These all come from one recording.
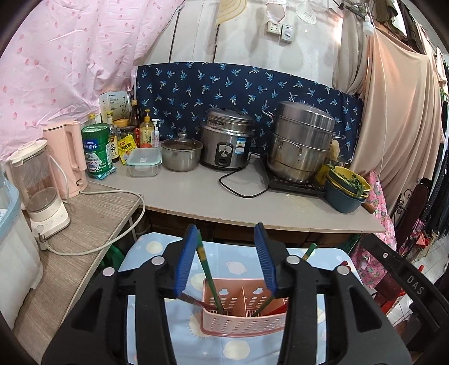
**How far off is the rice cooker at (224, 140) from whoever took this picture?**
about 71 centimetres

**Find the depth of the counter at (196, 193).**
about 61 centimetres

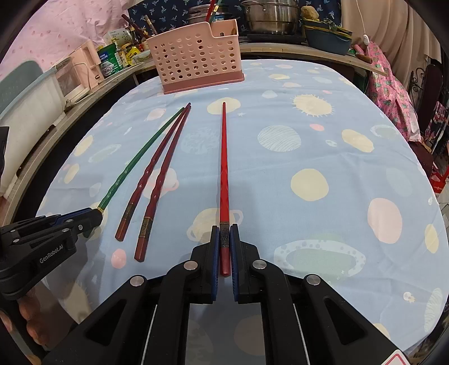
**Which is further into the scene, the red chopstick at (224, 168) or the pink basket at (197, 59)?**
the pink basket

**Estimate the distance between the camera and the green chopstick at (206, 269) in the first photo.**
about 20 centimetres

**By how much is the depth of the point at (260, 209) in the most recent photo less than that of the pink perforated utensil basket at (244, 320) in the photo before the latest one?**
4 centimetres

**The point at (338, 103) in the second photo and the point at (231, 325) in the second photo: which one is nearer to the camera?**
the point at (231, 325) in the second photo

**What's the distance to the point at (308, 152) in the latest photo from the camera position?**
about 16 centimetres

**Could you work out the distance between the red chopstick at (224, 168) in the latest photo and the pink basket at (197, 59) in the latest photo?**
about 27 centimetres

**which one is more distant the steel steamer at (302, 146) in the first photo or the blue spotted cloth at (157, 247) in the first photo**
the steel steamer

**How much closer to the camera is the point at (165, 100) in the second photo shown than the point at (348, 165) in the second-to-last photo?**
57 centimetres

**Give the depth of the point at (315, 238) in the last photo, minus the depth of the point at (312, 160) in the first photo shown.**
-52 centimetres

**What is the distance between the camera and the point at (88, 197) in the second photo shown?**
about 18 centimetres

